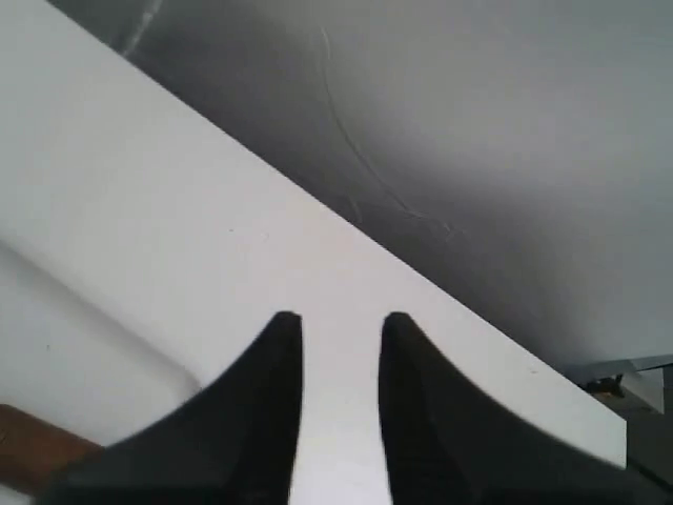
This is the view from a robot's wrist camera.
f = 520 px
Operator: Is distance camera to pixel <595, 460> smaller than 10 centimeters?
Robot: Yes.
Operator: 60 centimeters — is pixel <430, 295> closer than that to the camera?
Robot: Yes.
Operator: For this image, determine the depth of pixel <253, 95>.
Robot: ~46.9 centimeters.
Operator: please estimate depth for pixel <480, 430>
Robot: ~6.8 centimeters.
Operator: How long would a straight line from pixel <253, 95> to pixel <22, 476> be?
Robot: ~33.3 centimeters.
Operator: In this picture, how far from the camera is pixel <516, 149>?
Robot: ~42.0 centimeters.
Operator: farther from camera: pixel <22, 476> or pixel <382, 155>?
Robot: Pixel <382, 155>.
